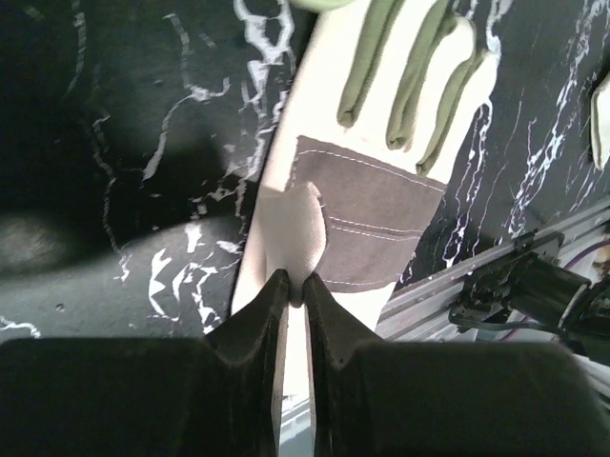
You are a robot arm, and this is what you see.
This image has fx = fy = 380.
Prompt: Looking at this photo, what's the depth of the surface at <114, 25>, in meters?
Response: approx. 0.120 meters

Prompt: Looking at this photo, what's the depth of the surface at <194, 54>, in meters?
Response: approx. 0.138 meters

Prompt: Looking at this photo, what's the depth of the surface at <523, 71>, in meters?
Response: approx. 0.272 meters

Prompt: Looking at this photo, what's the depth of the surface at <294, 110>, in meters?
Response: approx. 0.167 meters

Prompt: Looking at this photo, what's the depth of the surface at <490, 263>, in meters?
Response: approx. 0.373 meters

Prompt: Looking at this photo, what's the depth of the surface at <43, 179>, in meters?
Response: approx. 0.126 meters

